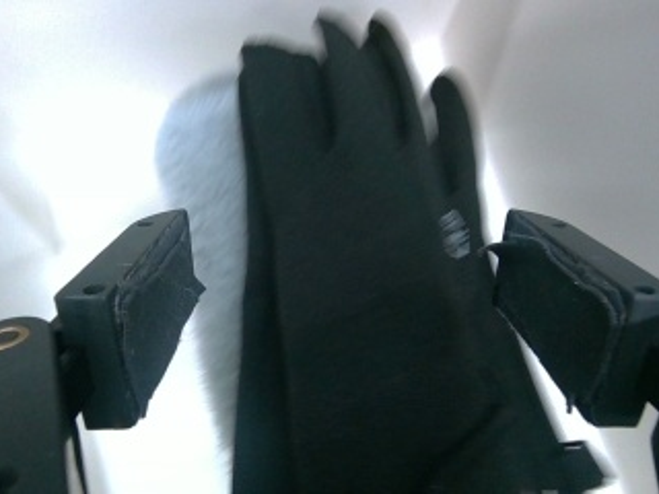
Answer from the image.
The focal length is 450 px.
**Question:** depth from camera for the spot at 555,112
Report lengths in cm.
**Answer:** Looks like 22.4 cm.

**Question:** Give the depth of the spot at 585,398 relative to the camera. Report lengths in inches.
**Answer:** The spot at 585,398 sits about 3.2 in away.

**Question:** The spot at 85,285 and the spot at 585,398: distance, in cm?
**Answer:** Straight line: 8.9 cm.

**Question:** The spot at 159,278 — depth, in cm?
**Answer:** About 8.9 cm.

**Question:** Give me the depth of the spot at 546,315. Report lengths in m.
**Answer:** That's 0.092 m.

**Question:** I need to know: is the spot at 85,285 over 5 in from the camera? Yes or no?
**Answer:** No

